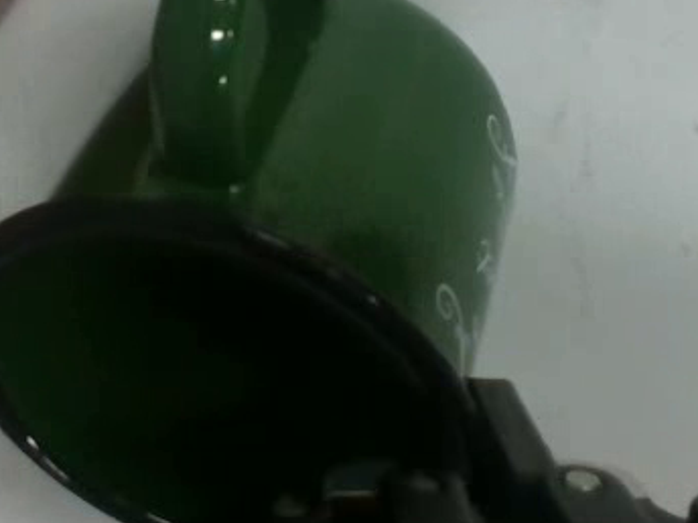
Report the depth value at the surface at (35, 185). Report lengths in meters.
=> roughly 0.290 m
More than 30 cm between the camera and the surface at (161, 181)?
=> no
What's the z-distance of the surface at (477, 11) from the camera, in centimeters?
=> roughly 26.8 cm
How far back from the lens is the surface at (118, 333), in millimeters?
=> roughly 209 mm
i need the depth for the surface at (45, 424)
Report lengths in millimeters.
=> roughly 197 mm
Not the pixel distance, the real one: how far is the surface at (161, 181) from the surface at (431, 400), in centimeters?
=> roughly 4.6 cm
